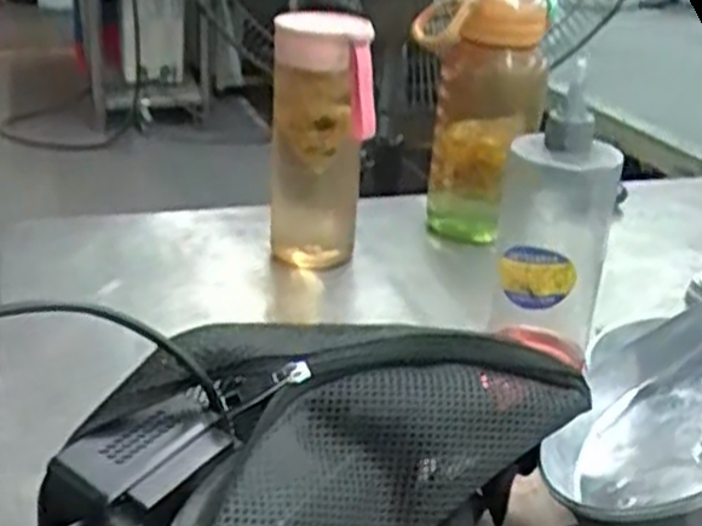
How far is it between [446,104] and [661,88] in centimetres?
79.9

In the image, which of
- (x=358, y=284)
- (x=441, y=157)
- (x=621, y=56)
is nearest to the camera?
(x=358, y=284)

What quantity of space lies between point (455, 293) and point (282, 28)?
0.25 metres

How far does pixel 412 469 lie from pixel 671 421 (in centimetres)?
14.9

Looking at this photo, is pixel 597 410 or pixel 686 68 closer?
pixel 597 410

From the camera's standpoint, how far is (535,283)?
0.51 m

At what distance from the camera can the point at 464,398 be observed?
43.9 centimetres

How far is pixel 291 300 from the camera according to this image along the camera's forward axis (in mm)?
684

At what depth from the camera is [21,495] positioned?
0.48m

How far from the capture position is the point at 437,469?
1.390 feet

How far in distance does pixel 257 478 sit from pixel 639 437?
220 mm

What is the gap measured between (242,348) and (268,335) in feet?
0.07

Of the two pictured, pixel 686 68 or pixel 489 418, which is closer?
pixel 489 418

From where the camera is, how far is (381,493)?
412 mm

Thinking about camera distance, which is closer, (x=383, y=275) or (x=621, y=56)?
(x=383, y=275)

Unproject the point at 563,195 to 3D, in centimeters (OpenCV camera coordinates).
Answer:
(12.1, -3.9, 51.0)

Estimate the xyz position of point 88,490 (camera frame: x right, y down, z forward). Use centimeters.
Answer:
(-10.6, 9.2, 35.6)

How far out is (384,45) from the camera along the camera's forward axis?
1.37 meters

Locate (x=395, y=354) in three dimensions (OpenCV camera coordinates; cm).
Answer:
(2.1, 4.5, 43.0)

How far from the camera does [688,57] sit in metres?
1.42

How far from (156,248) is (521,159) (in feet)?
1.14

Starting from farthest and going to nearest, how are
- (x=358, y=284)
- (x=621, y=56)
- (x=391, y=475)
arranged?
(x=621, y=56) > (x=358, y=284) > (x=391, y=475)

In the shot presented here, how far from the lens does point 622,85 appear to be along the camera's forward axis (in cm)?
141.1
